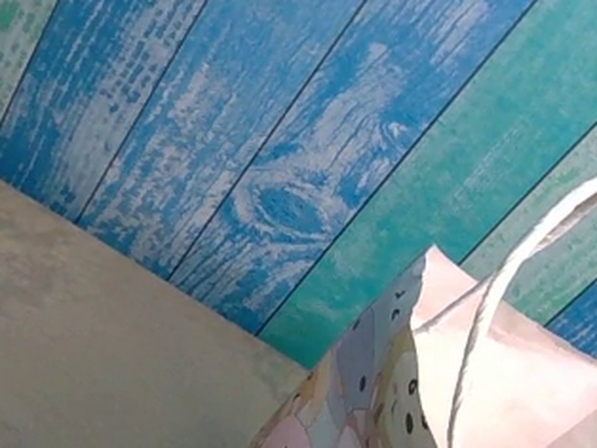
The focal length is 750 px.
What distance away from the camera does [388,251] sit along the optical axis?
62.9cm

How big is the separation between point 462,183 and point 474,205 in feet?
0.072

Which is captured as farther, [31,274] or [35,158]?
[35,158]

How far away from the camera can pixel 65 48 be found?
57.3 cm

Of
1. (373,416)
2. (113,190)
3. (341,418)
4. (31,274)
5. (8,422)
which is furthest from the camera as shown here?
(113,190)

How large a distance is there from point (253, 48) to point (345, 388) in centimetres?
34.1

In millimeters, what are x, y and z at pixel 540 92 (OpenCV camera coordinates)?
(173, -94, 562)

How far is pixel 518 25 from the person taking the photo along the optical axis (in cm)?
54.3

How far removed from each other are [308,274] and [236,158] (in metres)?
0.120

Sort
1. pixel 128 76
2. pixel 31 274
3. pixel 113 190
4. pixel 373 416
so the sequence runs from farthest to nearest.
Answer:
pixel 113 190 → pixel 128 76 → pixel 31 274 → pixel 373 416

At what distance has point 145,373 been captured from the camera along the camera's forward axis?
1.766 ft

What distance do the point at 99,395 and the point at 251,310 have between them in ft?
0.644

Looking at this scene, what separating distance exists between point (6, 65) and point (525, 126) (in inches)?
15.87

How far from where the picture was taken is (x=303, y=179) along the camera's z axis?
1.989 ft

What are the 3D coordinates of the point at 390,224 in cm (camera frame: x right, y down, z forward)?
(7.4, 0.2, 61.9)

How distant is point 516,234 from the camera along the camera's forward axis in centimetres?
61.3

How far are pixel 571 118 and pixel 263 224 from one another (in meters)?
0.248

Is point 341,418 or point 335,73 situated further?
point 335,73

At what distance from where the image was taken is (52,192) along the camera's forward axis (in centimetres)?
62.8

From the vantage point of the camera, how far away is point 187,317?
616mm

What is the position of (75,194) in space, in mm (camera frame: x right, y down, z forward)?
(-192, -25, 628)

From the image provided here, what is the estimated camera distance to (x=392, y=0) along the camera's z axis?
54.2 centimetres

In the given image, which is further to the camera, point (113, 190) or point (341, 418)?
point (113, 190)
